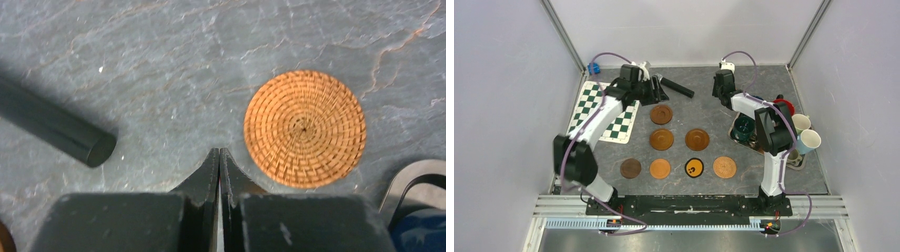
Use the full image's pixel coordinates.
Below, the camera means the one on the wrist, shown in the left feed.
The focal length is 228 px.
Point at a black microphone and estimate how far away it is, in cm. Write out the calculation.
Position in the image: (57, 128)
Endpoints: (42, 139), (59, 107)
Apparent size = √((59 - 42)² + (139 - 107)²) = 36 px
Actual size ≈ 3.3 cm
Depth = focal length · actual size / apparent size = 228 · 3.3 / 36 = 20.9 cm
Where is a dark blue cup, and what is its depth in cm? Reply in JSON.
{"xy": [421, 231], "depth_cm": 16.3}
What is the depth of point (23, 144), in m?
0.237
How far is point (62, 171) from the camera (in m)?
0.229
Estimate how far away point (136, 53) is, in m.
0.235
